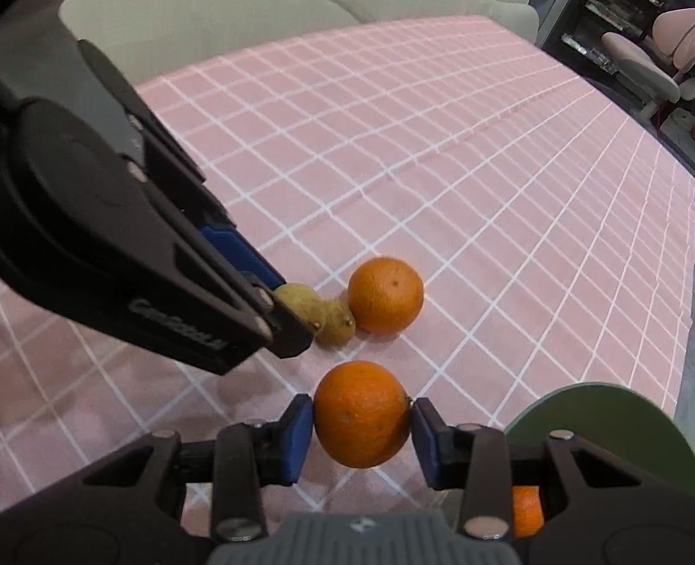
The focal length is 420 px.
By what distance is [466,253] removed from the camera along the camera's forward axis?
32.6cm

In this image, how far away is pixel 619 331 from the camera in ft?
1.07

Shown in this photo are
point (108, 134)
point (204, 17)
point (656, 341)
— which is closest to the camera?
point (108, 134)

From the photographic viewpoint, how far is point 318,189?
326mm

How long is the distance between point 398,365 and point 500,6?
1259mm

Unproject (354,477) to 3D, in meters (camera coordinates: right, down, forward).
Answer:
(0.003, 0.105, 0.210)

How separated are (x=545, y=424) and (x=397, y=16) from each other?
0.75 m

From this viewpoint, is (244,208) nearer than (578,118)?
Yes

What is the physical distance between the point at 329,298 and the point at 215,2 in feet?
1.76

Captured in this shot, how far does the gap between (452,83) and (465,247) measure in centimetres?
30.1

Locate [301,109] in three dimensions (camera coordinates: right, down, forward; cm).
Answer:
(-4.6, -16.9, 38.6)

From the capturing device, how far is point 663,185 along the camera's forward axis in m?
0.56

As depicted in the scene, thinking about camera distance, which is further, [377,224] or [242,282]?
[377,224]

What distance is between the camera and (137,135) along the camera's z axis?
0.397 ft

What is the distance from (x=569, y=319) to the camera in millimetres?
316

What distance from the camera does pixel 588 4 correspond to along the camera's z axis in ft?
5.86

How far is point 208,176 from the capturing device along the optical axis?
12.09 inches

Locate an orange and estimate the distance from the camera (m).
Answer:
(362, 414), 0.133 m
